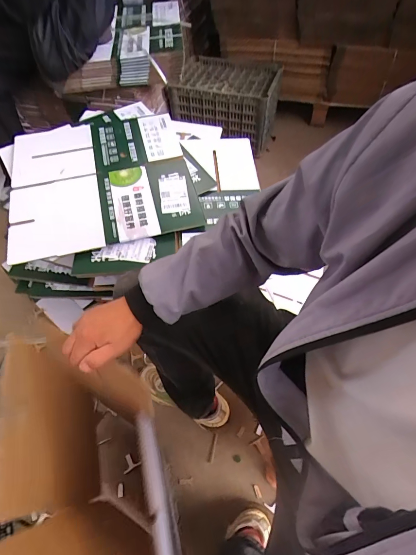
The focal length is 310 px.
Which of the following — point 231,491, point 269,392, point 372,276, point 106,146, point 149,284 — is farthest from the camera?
point 106,146

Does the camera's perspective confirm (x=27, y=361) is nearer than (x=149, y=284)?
No

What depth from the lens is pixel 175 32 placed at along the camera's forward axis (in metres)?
1.05

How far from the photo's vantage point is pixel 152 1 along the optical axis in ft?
3.51

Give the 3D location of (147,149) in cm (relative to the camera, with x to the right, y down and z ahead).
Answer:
(-18.2, -38.5, 92.5)

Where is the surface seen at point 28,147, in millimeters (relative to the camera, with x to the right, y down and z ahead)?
(-549, -399, 943)

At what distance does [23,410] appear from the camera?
3.220 feet

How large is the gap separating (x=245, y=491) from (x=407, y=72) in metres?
1.68

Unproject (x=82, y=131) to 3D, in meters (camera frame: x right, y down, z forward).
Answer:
(-0.412, -0.478, 1.007)

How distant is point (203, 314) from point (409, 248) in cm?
38.9

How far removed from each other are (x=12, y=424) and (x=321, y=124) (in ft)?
5.83

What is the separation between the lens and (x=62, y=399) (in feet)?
3.37

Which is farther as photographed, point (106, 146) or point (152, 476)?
point (106, 146)

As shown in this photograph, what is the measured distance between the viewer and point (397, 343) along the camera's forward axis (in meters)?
0.28

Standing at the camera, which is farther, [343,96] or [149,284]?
[343,96]

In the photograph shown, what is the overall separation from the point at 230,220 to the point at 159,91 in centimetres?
106.8

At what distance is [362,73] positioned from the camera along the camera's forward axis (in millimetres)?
1294

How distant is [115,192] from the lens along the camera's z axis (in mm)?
838

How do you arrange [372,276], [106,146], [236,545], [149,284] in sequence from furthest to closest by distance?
[106,146] → [236,545] → [149,284] → [372,276]

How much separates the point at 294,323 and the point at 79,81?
46.71 inches

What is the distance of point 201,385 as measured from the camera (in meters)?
0.77

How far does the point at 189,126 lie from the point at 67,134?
1.290 feet

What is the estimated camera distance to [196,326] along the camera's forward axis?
57.8 centimetres
